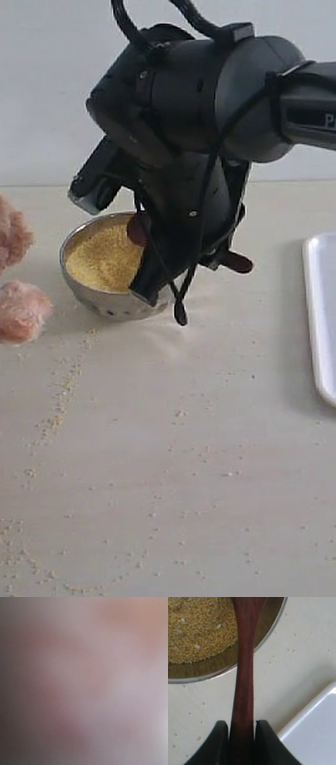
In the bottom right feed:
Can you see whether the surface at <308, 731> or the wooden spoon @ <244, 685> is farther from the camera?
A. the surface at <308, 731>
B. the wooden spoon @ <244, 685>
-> A. the surface at <308, 731>
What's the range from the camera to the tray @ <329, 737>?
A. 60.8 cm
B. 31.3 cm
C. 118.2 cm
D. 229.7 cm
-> B. 31.3 cm
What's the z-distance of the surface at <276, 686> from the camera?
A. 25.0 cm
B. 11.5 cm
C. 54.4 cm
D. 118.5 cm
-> A. 25.0 cm
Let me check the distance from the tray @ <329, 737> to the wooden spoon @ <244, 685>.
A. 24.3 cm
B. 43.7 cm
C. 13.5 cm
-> A. 24.3 cm
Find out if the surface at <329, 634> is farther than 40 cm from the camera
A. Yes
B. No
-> B. No
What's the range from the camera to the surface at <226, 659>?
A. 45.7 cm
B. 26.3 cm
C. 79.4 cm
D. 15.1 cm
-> D. 15.1 cm
